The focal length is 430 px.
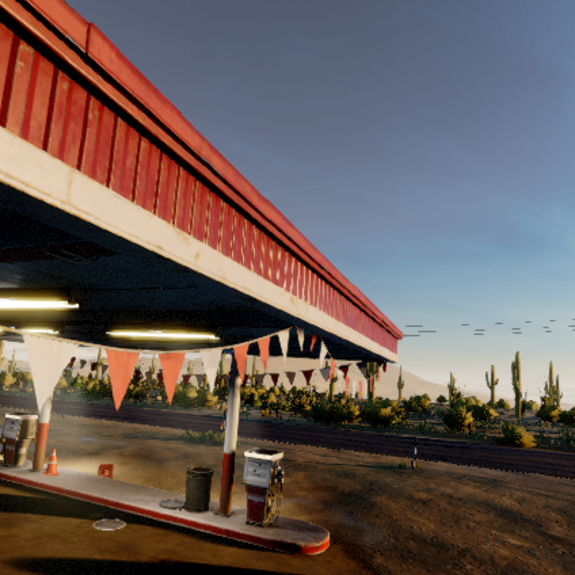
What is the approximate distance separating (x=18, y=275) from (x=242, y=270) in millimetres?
3076

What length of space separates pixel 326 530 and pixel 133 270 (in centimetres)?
768

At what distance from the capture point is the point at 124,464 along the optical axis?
46.0 ft

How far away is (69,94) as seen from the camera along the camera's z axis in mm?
1912

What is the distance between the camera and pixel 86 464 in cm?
1368

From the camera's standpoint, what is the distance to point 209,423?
2578cm

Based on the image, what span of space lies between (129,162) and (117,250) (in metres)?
0.48

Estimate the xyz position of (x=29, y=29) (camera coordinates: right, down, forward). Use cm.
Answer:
(-98, -97, 166)

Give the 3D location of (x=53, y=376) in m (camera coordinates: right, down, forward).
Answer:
(-1.20, 0.46, 2.11)

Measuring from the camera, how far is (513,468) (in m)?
17.1

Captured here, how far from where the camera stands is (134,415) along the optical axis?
1090 inches

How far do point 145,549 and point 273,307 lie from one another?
654cm

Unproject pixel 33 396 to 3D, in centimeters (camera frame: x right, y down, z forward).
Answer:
(-2463, 1058, 3964)

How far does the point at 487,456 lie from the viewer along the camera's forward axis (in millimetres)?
20033

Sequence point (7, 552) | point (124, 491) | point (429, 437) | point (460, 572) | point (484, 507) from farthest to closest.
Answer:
point (429, 437) → point (484, 507) → point (124, 491) → point (460, 572) → point (7, 552)

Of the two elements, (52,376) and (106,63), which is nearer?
(106,63)

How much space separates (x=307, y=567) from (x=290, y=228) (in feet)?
21.9

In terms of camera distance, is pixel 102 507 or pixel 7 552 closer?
pixel 7 552

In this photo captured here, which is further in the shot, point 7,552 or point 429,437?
point 429,437

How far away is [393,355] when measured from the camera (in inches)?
421

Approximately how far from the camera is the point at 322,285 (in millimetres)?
5342

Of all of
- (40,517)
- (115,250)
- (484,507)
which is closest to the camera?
(115,250)

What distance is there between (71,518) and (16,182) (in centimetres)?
979
